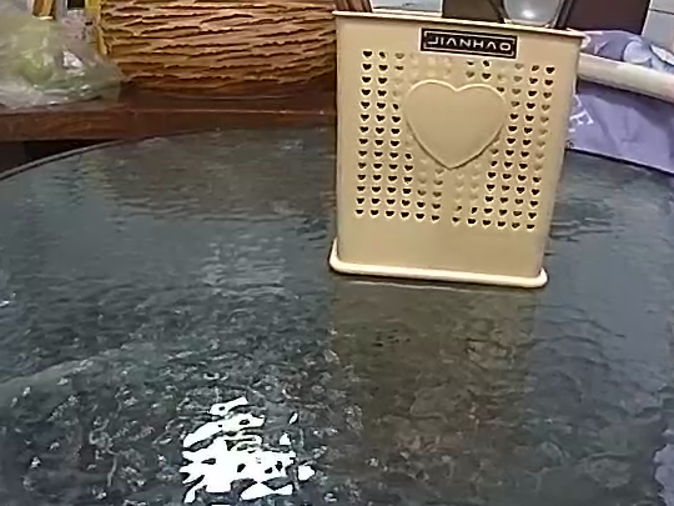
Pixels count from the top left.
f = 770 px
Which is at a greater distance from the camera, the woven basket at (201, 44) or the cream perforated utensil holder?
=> Given the woven basket at (201, 44) and the cream perforated utensil holder, the farther one from the lens is the woven basket.
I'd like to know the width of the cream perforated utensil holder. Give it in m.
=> Edge to edge, the cream perforated utensil holder spans 0.131m.
